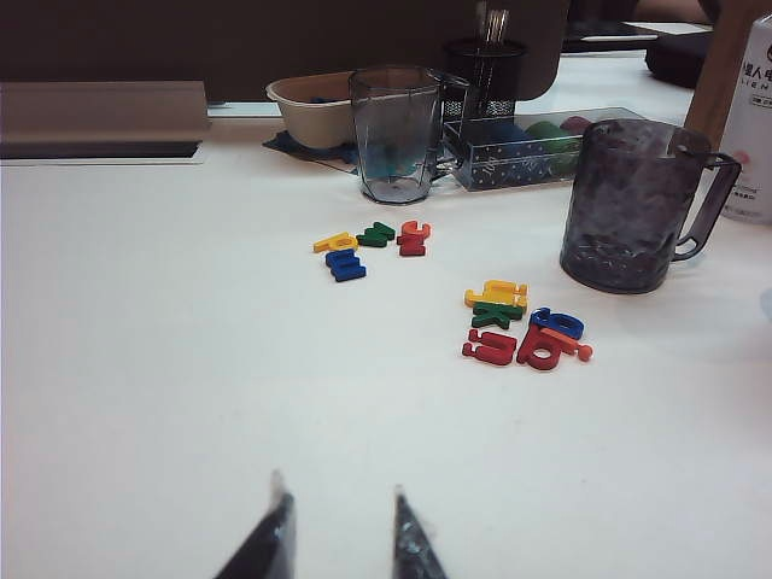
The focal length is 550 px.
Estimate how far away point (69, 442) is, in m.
0.268
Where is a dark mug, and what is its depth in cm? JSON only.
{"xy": [633, 205], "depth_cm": 34.4}
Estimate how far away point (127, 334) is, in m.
0.335
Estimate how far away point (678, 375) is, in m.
0.312
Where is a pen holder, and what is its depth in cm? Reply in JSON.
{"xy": [483, 72], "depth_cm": 57.8}
